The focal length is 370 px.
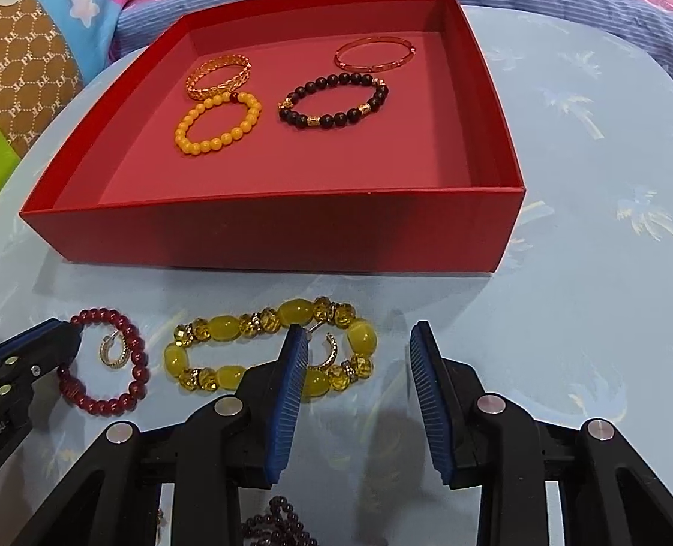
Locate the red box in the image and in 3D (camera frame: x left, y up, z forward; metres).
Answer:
(268, 239), at (0.025, 0.012, 0.137)

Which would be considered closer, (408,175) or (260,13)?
(408,175)

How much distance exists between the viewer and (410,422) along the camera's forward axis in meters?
0.123

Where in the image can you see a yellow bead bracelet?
(222,327)

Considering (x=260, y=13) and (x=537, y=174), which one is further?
(x=260, y=13)

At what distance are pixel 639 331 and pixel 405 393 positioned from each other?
0.105 metres

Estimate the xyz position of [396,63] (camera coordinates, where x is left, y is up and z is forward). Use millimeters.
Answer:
(-41, 148, 231)

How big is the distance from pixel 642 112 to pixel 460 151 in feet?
0.529

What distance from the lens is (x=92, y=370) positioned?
0.152 m

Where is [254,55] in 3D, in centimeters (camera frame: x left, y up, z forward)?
(7.4, 18.5, 27.5)

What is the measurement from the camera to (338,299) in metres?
0.152

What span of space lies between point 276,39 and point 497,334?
0.299 meters

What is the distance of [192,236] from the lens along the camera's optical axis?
14.1 centimetres

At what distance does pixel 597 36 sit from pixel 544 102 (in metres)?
0.182

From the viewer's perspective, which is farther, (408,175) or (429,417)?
(408,175)

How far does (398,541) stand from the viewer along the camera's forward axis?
102mm

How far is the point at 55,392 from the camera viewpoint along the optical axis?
14.8 centimetres

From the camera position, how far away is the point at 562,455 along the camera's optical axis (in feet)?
0.209

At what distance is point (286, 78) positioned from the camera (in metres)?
0.246
